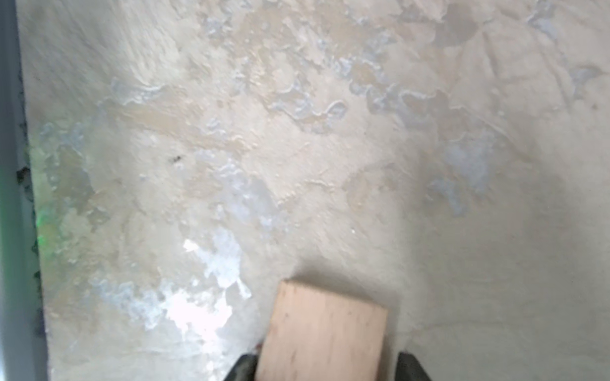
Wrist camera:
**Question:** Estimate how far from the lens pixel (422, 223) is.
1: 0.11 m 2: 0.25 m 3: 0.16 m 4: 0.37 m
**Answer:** 1

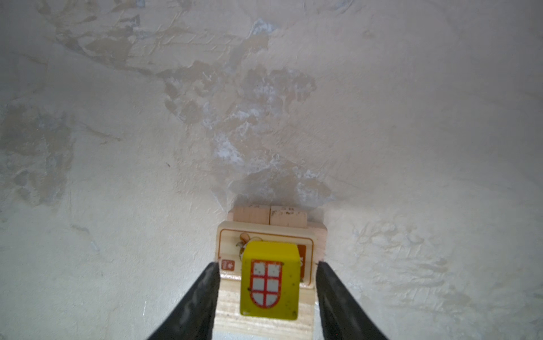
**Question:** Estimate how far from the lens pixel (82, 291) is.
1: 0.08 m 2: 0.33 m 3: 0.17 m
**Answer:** 3

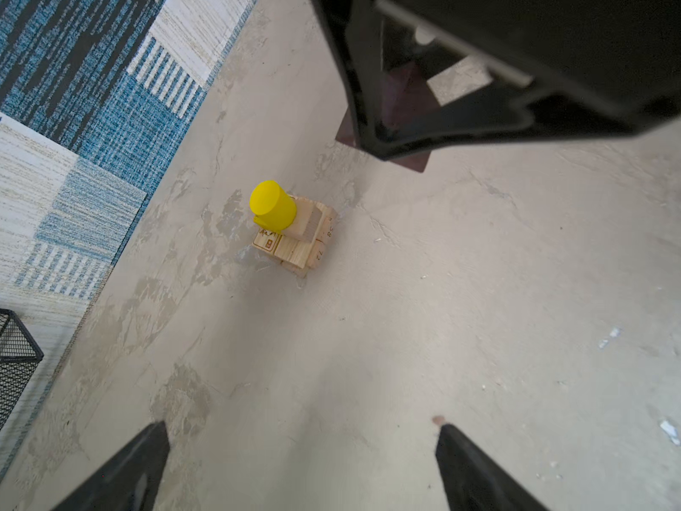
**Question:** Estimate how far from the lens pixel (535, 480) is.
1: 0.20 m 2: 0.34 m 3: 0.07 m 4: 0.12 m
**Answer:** 1

